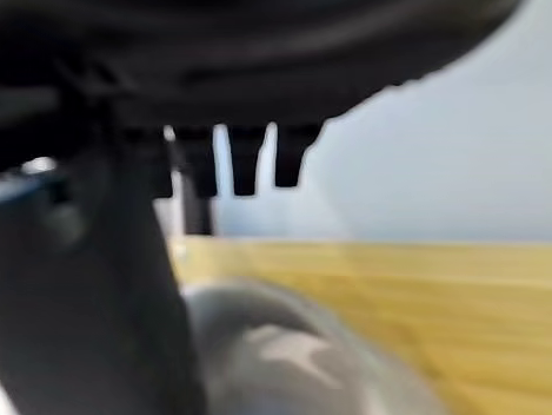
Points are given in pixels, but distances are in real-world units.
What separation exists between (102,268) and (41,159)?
0.022 meters

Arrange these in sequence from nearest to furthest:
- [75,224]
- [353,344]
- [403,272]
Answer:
1. [75,224]
2. [353,344]
3. [403,272]

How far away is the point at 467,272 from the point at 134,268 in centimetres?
18.9

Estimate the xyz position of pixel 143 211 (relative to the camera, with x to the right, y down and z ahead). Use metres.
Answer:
(-0.028, 0.001, 0.070)

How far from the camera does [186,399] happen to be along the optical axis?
0.305ft

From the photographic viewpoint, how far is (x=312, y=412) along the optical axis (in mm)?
154

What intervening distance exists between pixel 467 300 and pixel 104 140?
204mm

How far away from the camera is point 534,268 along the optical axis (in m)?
0.190

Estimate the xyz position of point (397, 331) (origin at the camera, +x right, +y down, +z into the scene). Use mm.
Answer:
(69, 71, 214)

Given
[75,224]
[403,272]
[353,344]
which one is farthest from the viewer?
[403,272]

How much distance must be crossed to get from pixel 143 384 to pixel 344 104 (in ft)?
0.244

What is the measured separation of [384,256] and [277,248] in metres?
0.072

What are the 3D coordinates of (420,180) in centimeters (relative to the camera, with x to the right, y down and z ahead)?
(9.3, -1.7, 24.0)

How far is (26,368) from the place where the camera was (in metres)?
0.066

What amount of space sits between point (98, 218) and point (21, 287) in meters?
0.017

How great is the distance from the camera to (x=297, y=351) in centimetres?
16.8

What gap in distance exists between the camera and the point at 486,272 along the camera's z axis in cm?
20.0

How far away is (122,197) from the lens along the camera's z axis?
64mm

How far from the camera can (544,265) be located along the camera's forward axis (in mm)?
189

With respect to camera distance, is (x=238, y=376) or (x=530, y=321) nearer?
(x=238, y=376)

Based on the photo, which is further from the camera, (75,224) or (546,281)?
(546,281)

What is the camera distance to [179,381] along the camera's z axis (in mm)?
89

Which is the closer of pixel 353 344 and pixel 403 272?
pixel 353 344
